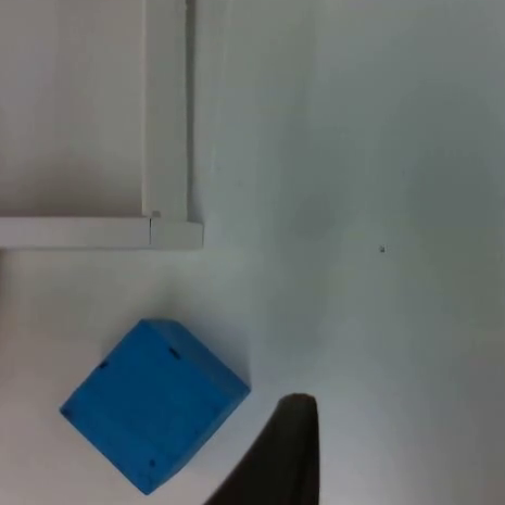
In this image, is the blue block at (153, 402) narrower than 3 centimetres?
no

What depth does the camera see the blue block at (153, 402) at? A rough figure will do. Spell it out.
twenty-six centimetres

